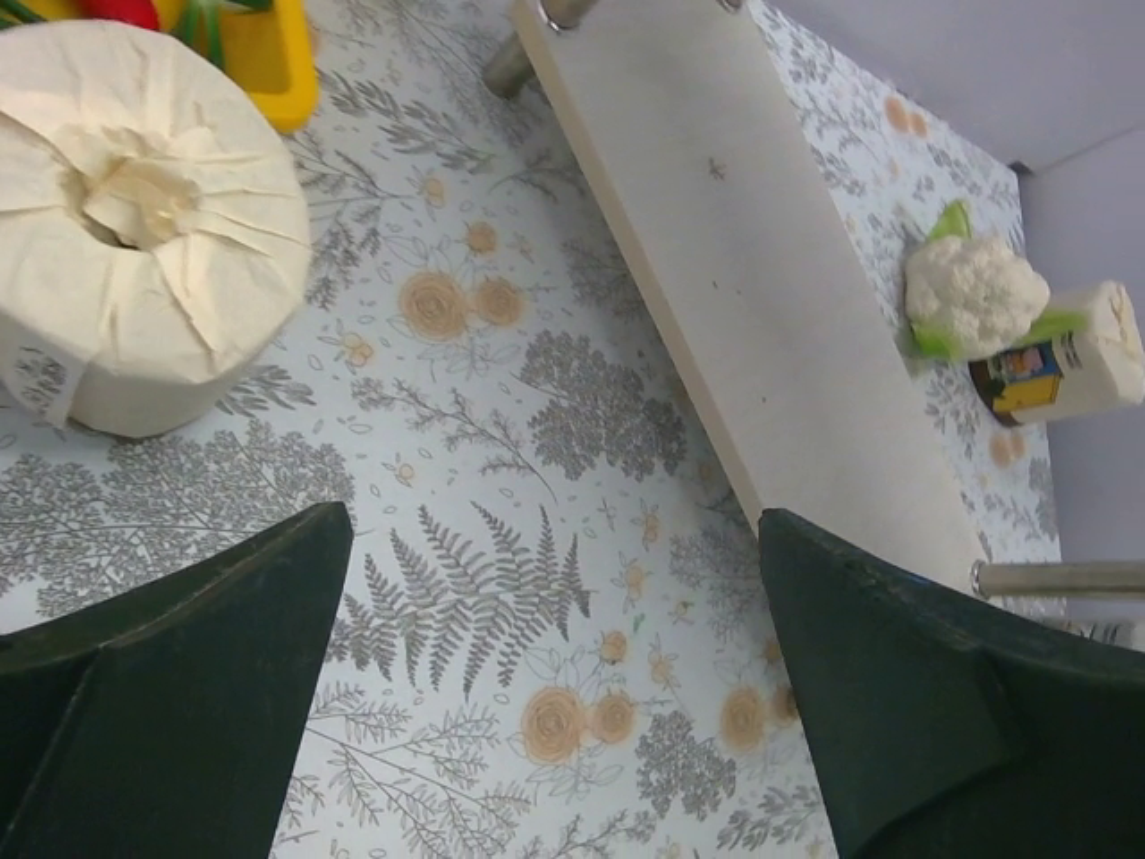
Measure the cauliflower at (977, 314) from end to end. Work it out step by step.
Actual size ≈ 10.5 cm
Edges: (977, 238), (977, 358)
Size in the image = 358 − 238 = 120 px
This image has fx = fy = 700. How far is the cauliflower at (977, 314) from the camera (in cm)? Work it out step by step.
Depth = focal length × actual size ÷ size in the image = 700 × 10.5 ÷ 120 = 61.2 cm
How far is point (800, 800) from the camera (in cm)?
47.4
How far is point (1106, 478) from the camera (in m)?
0.75
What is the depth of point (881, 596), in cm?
9.4
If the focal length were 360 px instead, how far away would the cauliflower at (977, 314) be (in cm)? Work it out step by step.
Depth = focal length × actual size ÷ size in the image = 360 × 10.5 ÷ 120 = 31.5 cm
